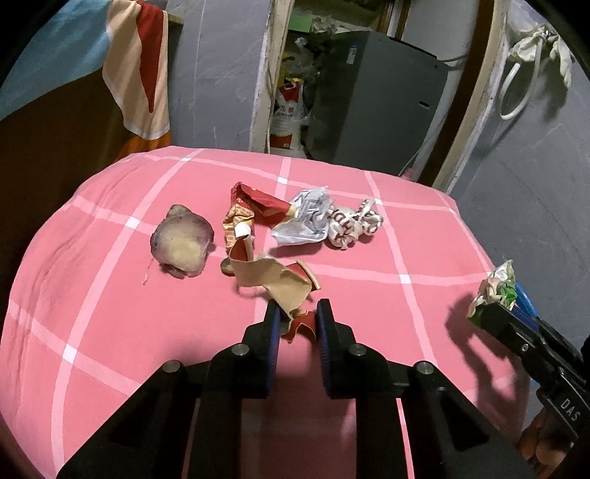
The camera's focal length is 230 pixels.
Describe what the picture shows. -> Black gripper jaws reach towards crumpled wrappers and a roundish, brownish lump on a pink cloth-covered surface, while another gripper at the right holds a crumpled wrapper.
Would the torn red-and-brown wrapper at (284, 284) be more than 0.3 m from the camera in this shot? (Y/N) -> N.
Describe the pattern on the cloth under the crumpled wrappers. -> Pale crossing lines forming large checks
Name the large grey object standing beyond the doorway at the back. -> A refrigerator or cabinet
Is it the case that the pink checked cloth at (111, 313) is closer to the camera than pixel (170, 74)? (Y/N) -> Y.
